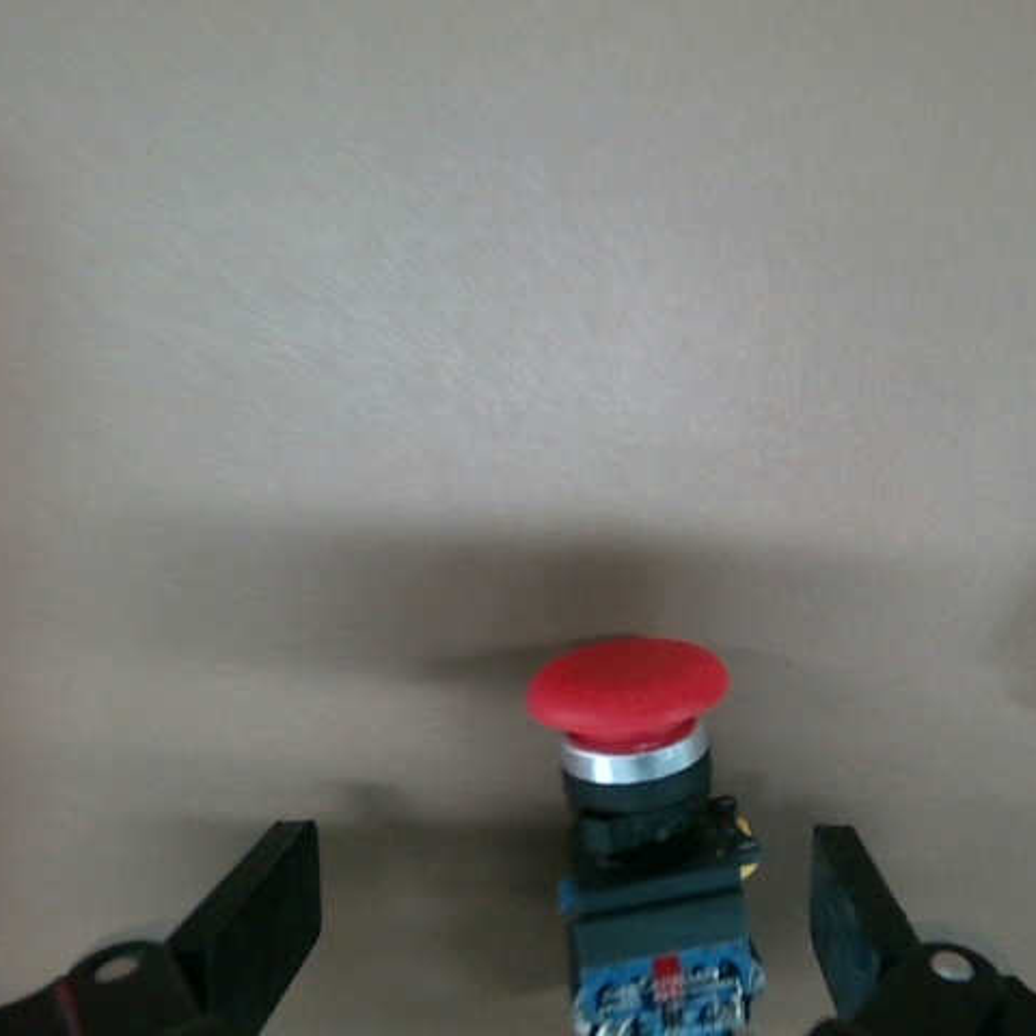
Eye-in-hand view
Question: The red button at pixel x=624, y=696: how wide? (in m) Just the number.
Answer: 0.023

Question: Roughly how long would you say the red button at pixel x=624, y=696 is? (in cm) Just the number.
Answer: 3.8

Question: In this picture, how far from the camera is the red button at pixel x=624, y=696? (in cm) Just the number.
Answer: 16.1

